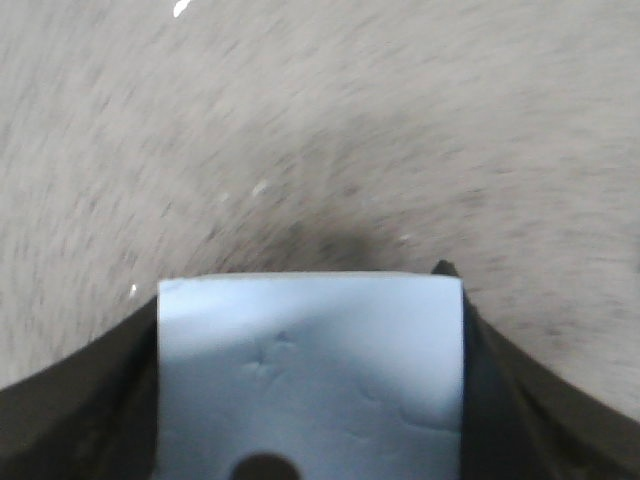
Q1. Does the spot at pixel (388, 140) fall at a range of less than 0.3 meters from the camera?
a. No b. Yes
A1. b

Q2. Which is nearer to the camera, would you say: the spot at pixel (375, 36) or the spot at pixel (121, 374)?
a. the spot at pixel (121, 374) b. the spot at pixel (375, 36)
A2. a

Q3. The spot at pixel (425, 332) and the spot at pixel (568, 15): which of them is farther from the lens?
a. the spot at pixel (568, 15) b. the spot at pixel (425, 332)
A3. a

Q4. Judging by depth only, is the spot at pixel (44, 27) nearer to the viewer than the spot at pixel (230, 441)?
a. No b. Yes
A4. a

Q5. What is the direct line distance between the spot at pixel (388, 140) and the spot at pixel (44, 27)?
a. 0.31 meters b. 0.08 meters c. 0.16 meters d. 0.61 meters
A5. c

